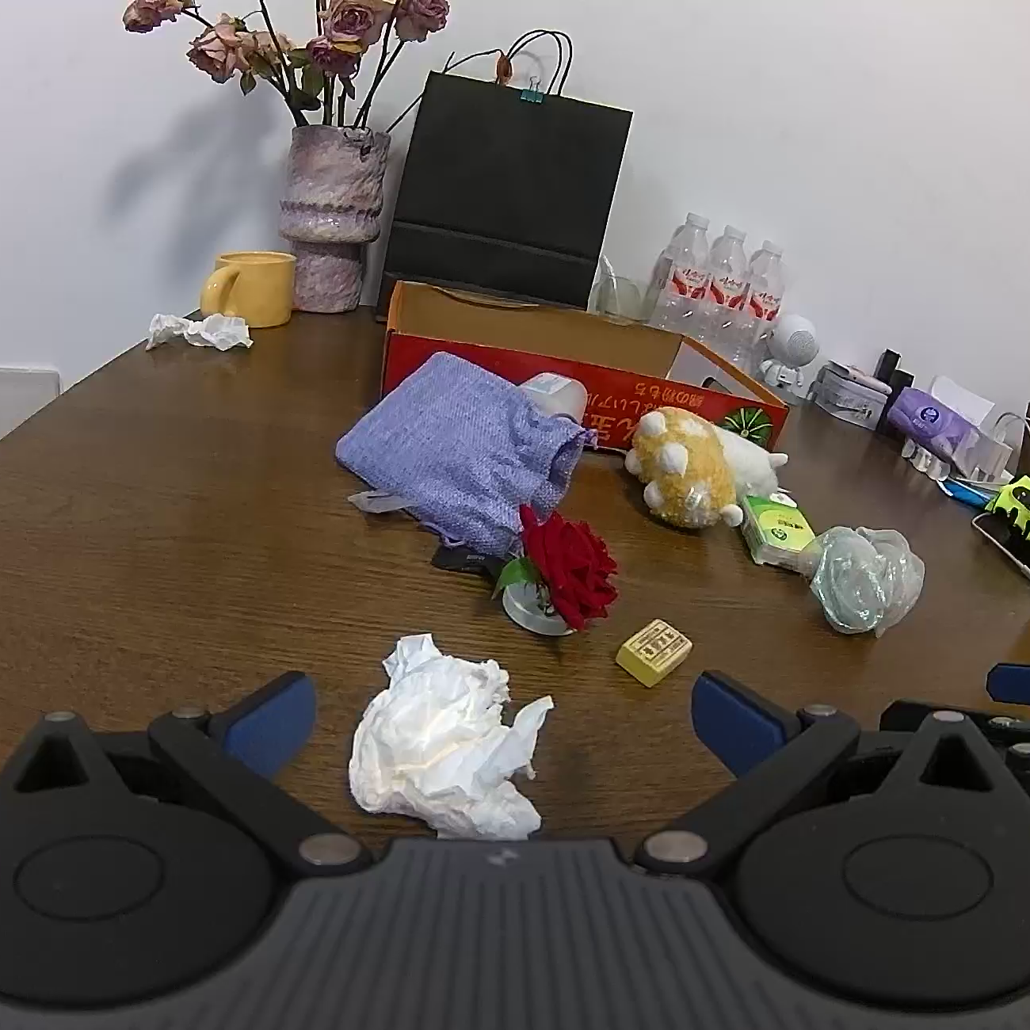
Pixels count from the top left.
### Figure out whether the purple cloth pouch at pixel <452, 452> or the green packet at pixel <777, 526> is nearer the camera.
The purple cloth pouch

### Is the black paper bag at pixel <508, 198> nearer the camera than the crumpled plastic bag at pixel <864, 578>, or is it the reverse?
The crumpled plastic bag

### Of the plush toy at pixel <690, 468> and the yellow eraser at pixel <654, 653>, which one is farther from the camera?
The plush toy

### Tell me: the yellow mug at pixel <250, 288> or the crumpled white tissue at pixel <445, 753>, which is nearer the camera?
The crumpled white tissue

